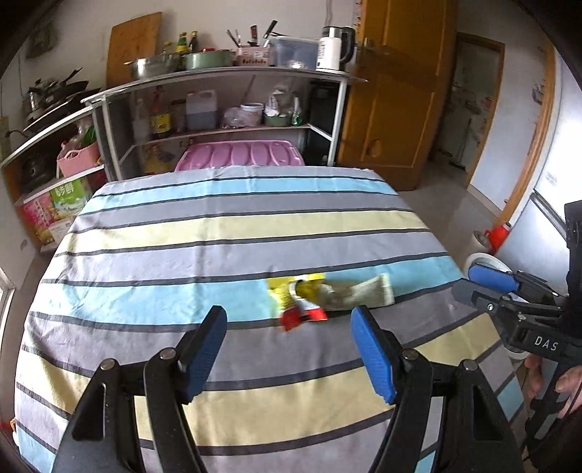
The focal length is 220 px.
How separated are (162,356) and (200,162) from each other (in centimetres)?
91.1

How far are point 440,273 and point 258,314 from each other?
227 millimetres

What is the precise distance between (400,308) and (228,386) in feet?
0.56

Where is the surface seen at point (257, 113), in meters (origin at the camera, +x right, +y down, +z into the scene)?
(-0.157, -0.714, 1.006)

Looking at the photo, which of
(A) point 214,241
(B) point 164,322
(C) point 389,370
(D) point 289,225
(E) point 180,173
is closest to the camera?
(C) point 389,370

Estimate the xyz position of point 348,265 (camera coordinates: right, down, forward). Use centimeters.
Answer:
(6.5, 1.7, 23.6)

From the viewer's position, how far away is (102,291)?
0.18m

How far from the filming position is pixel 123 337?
0.486 feet

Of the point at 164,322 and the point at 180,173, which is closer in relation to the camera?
the point at 164,322

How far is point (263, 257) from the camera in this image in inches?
9.22

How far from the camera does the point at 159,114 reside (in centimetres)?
80.4

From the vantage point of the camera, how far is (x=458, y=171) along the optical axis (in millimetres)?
2401

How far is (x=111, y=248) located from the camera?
219 mm

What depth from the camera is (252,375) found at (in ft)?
0.48

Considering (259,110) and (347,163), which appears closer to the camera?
(259,110)

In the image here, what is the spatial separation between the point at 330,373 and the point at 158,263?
0.20 meters

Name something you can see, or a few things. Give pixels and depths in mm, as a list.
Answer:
- longer greyish-white packet (363, 293): 192 mm

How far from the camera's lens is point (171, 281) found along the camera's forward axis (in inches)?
7.85
